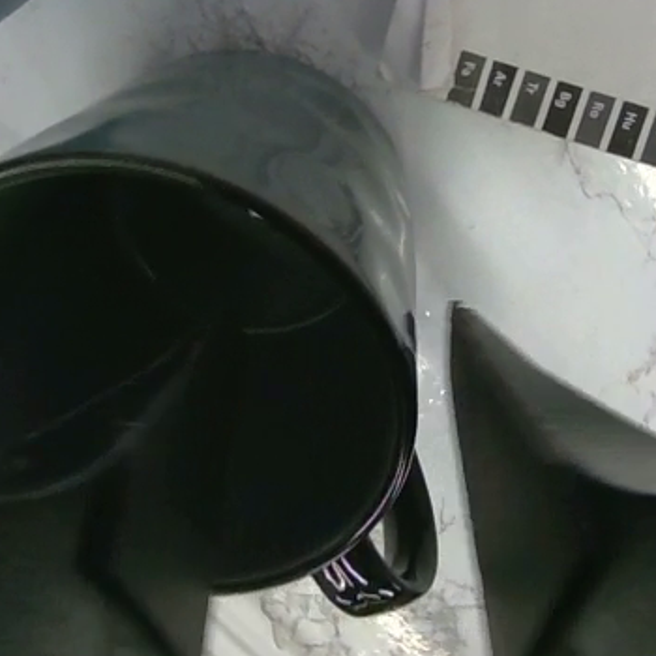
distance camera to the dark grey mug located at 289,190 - 11.0cm
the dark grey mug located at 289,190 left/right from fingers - left 0.8cm
